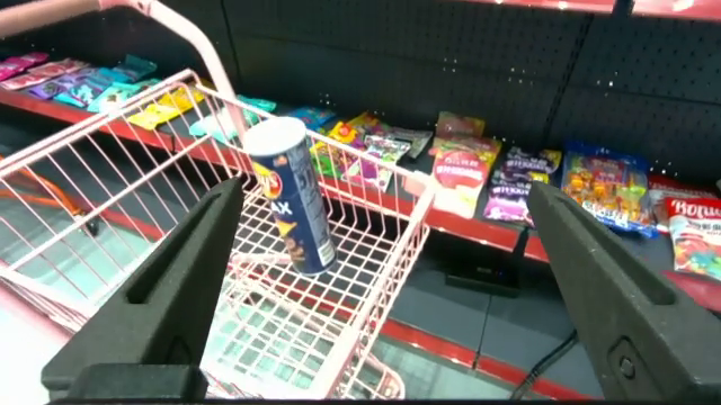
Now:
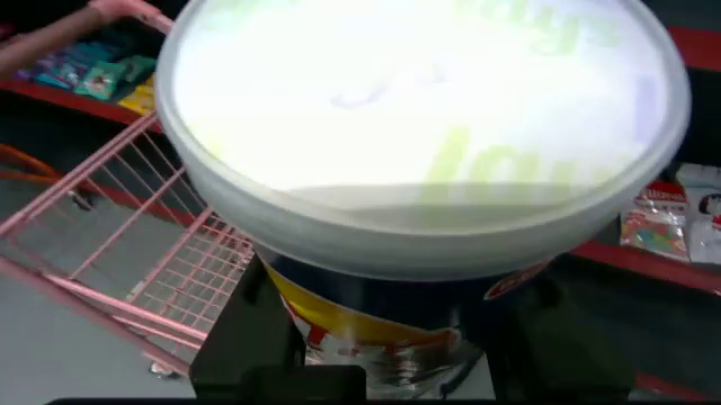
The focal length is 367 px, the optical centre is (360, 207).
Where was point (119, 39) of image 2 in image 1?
[140, 65]
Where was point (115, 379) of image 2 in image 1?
out of view
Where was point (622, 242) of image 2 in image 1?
[677, 267]
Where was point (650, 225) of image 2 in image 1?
[711, 248]
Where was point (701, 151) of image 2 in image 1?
out of view
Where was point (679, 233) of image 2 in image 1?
out of view
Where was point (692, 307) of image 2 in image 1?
out of view
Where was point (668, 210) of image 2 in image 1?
out of view
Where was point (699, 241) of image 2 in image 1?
out of view
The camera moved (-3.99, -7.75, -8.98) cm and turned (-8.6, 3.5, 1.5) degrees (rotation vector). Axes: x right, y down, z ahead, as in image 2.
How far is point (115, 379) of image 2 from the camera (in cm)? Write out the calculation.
Match in image 1: out of view, so can't triangulate
Estimated depth ≈ 109.2 cm
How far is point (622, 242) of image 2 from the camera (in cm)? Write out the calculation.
Match in image 1: (677, 267)
Lens distortion: small
Corrected for the turn = (677, 267) rotated by (8.6, -3.5, -1.5) degrees = (637, 202)
Parallax in y = 202 − 242 = -40 px
Pixels from centre = 202 − 207 = -5 px
Depth = (focal length × move down − pixels from centre × move ahead) ÷ parallax = (367 × (-7.75) − (-5) × (-8.98)) ÷ (-40) = (-2844.25 − 44.9) ÷ (-40) = -2889.15 ÷ (-40) = 72.2 cm
